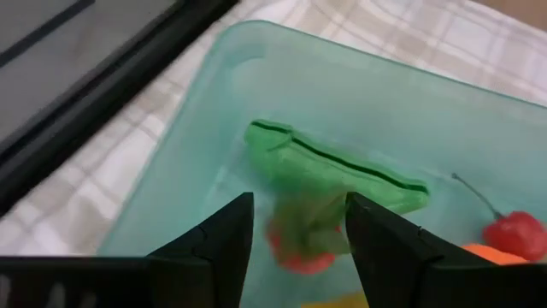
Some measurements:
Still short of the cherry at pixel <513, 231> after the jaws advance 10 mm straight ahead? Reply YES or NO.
YES
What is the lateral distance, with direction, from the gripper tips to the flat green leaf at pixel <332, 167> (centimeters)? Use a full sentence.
Seen from the wrist camera, the flat green leaf at pixel <332, 167> is offset from the fingertips by 1.8 cm to the right.
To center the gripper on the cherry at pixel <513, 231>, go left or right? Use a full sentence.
To reach the cherry at pixel <513, 231>, the hand has to go right.
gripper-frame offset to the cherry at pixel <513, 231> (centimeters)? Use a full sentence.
The hand-frame displacement from the fingertips to the cherry at pixel <513, 231> is 10.9 cm to the right, 2.7 cm down and 2.1 cm forward.
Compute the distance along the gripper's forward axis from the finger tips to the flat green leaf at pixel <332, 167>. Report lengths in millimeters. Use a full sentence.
The flat green leaf at pixel <332, 167> lies ahead of the gripper tips, along the gripper axis, by 29 mm.
